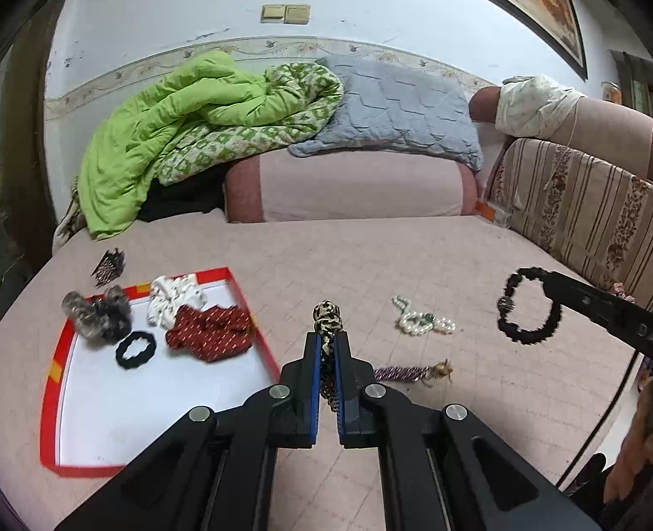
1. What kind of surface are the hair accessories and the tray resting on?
A pinkish-beige quilted bed or sofa
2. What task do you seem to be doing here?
You seem to be gathering hair ties and scrunchies onto the red-edged white board.
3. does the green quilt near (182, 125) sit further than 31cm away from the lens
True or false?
True.
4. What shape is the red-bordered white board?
Rectangular
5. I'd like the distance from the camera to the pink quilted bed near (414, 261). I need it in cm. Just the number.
47.5
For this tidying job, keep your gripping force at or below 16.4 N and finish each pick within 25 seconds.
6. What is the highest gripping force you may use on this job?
You may use a gripping force of up to 16.4 N.
